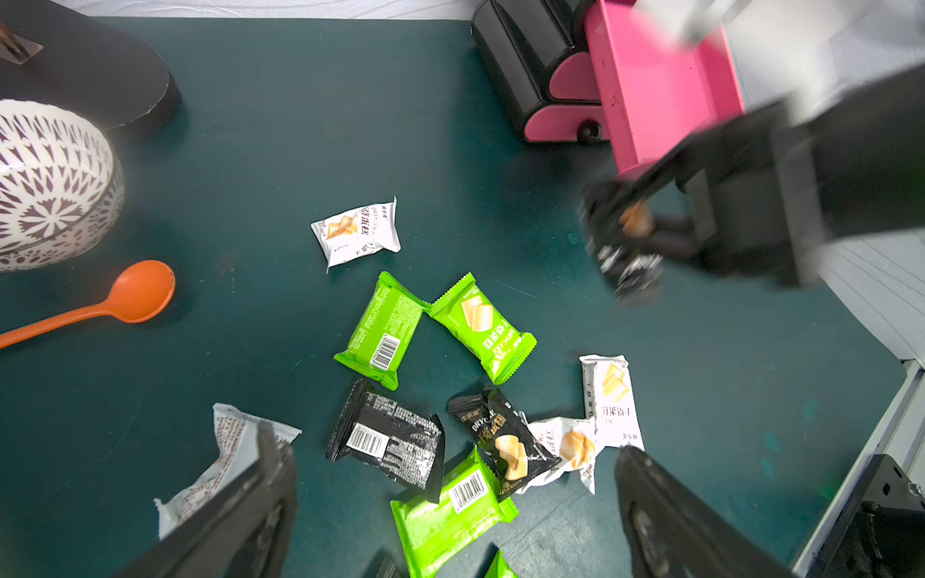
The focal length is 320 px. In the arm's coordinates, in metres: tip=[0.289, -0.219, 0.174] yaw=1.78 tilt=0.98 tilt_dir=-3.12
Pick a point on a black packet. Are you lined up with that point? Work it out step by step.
Black packet: pixel (387, 436)
Spot straight below the gripper: (400, 463)
Error right in the image ≈ -0.011 m
Error up in the image ≈ 0.015 m
Image right, in the arm's axes = (cos(yaw), sin(yaw)) = (cos(1.78), sin(1.78)) = (-0.208, 0.978)
Image up, in the arm's axes = (-sin(yaw), cos(yaw)) = (-0.978, -0.208)
Move = error right · image right + error up · image up = -0.011 · (-0.208, 0.978) + 0.015 · (-0.978, -0.208) = (-0.012, -0.014) m
Goal = tip + move = (0.289, -0.219) + (-0.012, -0.014) = (0.277, -0.233) m
Length of the move = √((-0.012)² + (-0.014)²) = 0.018 m
Lined up (within 0.02 m)? 0.018 < 0.02, so yes
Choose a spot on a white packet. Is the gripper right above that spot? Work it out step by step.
White packet: pixel (358, 231)
Spot straight below the gripper: (400, 463)
Error right in the image ≈ -0.050 m
Error up in the image ≈ 0.167 m
Image right, in the arm's axes = (cos(yaw), sin(yaw)) = (cos(1.78), sin(1.78)) = (-0.208, 0.978)
Image up, in the arm's axes = (-sin(yaw), cos(yaw)) = (-0.978, -0.208)
Move = error right · image right + error up · image up = -0.050 · (-0.208, 0.978) + 0.167 · (-0.978, -0.208) = (-0.153, -0.084) m
Goal = tip + move = (0.289, -0.219) + (-0.153, -0.084) = (0.136, -0.303) m
Length of the move = √((-0.153)² + (-0.084)²) = 0.175 m
Lined up (within 0.02 m)? 0.175 ≥ 0.02, so no
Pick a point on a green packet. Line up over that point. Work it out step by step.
Green packet: pixel (464, 309)
Spot straight below the gripper: (400, 463)
Error right in the image ≈ 0.047 m
Error up in the image ≈ 0.111 m
Image right, in the arm's axes = (cos(yaw), sin(yaw)) = (cos(1.78), sin(1.78)) = (-0.208, 0.978)
Image up, in the arm's axes = (-sin(yaw), cos(yaw)) = (-0.978, -0.208)
Move = error right · image right + error up · image up = 0.047 · (-0.208, 0.978) + 0.111 · (-0.978, -0.208) = (-0.118, 0.023) m
Goal = tip + move = (0.289, -0.219) + (-0.118, 0.023) = (0.171, -0.196) m
Length of the move = √((-0.118)² + 0.023²) = 0.120 m
Already lined up (within 0.02 m)? 0.120 ≥ 0.02, so no
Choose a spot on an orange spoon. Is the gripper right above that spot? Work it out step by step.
Orange spoon: pixel (142, 287)
Spot straight below the gripper: (400, 463)
Error right in the image ≈ -0.185 m
Error up in the image ≈ 0.101 m
Image right, in the arm's axes = (cos(yaw), sin(yaw)) = (cos(1.78), sin(1.78)) = (-0.208, 0.978)
Image up, in the arm's axes = (-sin(yaw), cos(yaw)) = (-0.978, -0.208)
Move = error right · image right + error up · image up = -0.185 · (-0.208, 0.978) + 0.101 · (-0.978, -0.208) = (-0.060, -0.202) m
Goal = tip + move = (0.289, -0.219) + (-0.060, -0.202) = (0.229, -0.421) m
Length of the move = √((-0.060)² + (-0.202)²) = 0.211 m
Lined up (within 0.02 m)? 0.211 ≥ 0.02, so no
